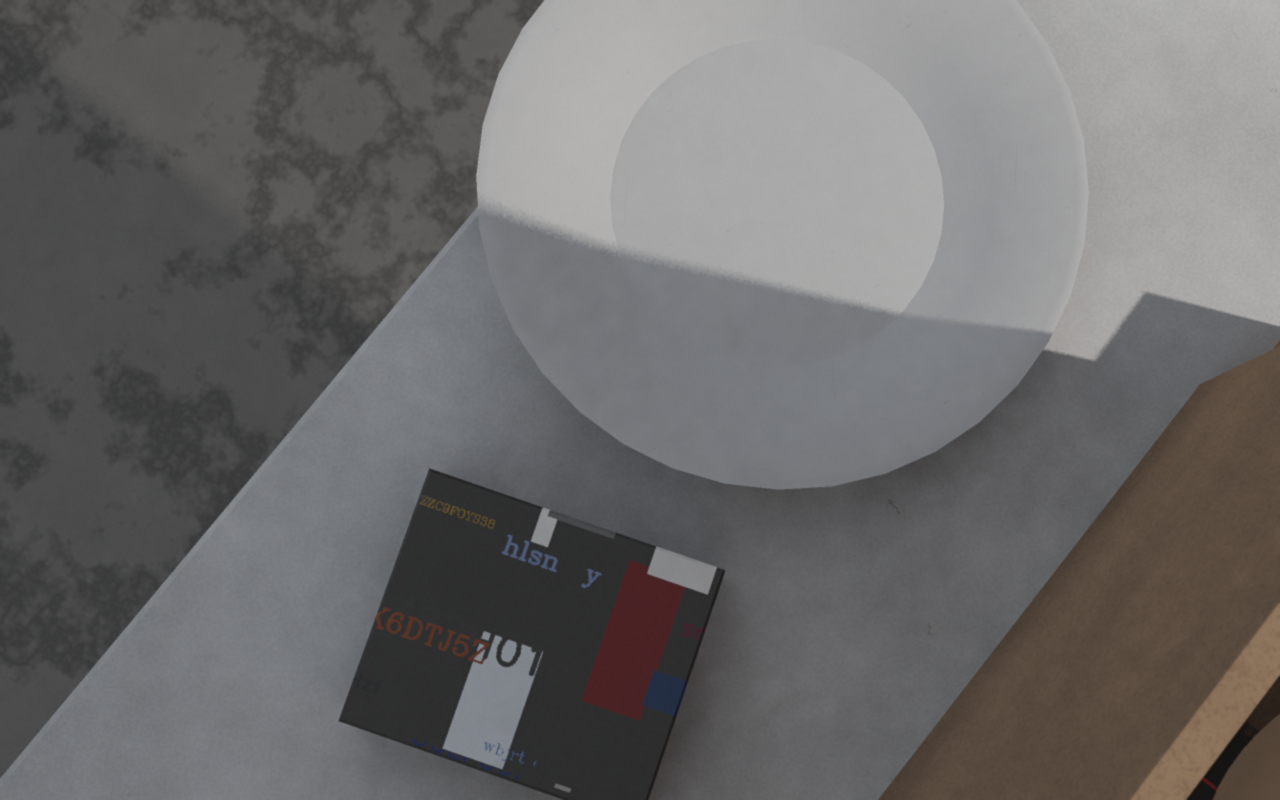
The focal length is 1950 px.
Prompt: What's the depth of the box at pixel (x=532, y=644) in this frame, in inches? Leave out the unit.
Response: 20.2

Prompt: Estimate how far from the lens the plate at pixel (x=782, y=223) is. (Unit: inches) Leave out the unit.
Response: 21.8

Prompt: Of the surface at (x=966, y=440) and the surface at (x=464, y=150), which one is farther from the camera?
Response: surface at (x=464, y=150)

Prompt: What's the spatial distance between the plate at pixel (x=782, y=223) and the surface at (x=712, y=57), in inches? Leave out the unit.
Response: 2.1

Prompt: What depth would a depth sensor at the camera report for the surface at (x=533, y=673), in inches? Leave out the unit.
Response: 20.2

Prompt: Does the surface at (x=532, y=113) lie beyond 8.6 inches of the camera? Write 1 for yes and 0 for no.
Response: 1

